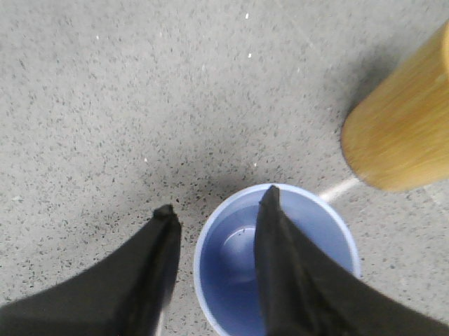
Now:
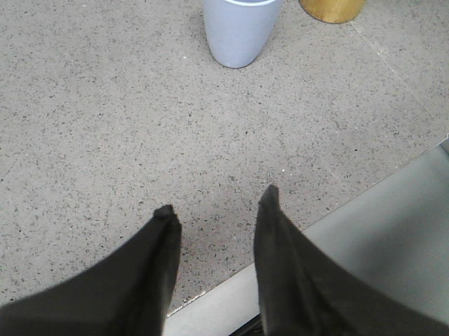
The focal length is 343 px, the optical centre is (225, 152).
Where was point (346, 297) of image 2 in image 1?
on the gripper
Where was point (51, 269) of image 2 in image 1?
out of view
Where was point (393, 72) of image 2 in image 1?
out of view
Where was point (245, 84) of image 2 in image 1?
hidden
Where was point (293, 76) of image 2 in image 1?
hidden
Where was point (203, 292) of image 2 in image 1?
out of view
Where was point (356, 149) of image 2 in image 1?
out of view
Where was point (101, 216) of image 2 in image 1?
out of view
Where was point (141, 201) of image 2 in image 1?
out of view
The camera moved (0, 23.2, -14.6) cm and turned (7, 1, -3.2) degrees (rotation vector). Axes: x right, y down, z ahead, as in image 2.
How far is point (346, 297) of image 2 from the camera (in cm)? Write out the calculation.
Same point in image 1: it moves with the camera, so can't triangulate
Estimated depth: about 6.9 cm
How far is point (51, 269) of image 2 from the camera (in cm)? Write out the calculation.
Same point in image 1: out of view, so can't triangulate
Estimated depth: about 29.5 cm
